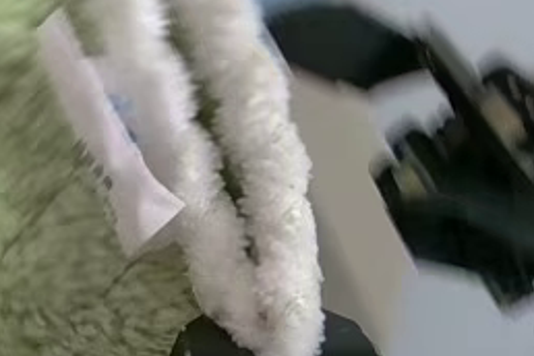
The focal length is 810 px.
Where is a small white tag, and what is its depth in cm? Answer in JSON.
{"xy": [143, 208], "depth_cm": 8.7}
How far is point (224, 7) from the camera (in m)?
0.09
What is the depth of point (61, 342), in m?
0.11
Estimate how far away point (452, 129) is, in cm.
27.1
